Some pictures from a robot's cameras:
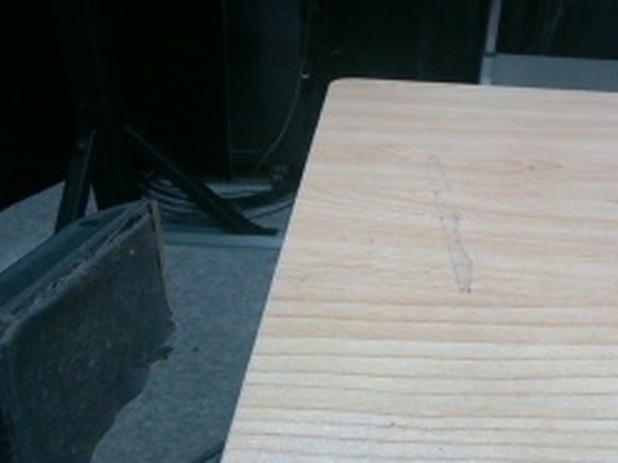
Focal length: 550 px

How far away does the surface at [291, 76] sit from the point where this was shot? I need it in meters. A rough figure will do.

1.4 m

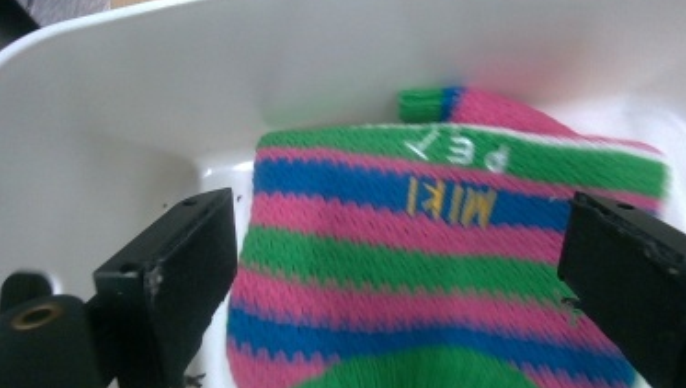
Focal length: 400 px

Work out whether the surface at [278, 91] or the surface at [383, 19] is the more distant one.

the surface at [278, 91]

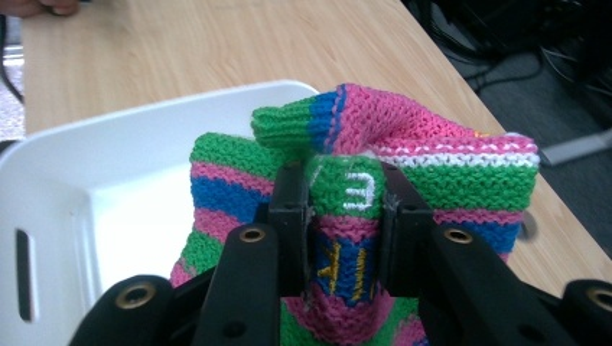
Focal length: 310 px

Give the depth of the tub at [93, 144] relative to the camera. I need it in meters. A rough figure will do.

0.3 m

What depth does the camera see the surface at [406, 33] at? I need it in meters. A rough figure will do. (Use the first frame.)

1.3 m

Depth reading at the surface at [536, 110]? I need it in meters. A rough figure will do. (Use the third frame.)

1.5 m

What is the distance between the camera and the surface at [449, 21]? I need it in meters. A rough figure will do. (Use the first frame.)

1.3 m

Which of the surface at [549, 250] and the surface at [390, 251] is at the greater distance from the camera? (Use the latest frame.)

the surface at [549, 250]

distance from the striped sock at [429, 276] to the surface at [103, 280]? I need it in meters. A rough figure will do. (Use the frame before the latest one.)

0.1 m

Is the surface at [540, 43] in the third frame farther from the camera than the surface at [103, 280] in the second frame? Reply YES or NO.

YES

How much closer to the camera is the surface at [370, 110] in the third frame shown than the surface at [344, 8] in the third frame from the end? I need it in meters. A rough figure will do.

1.2 m

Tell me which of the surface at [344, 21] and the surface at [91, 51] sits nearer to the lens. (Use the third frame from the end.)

the surface at [91, 51]

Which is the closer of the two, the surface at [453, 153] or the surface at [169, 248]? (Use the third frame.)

the surface at [453, 153]

